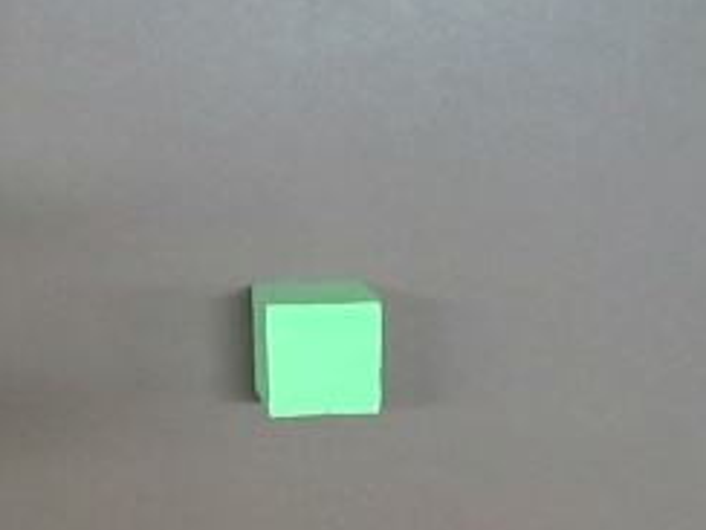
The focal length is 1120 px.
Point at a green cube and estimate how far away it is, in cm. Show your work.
Pixel: (316, 331)
Endpoints: (256, 348), (380, 348)
Size in pixels = 380 - 256 = 124 px
Physical size: about 6.3 cm
Depth = focal length * physical size / size in pixels = 1120 * 6.3 / 124 = 56.9 cm
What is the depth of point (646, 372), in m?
0.644
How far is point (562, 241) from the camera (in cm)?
61.9
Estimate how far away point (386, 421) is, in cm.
64.4
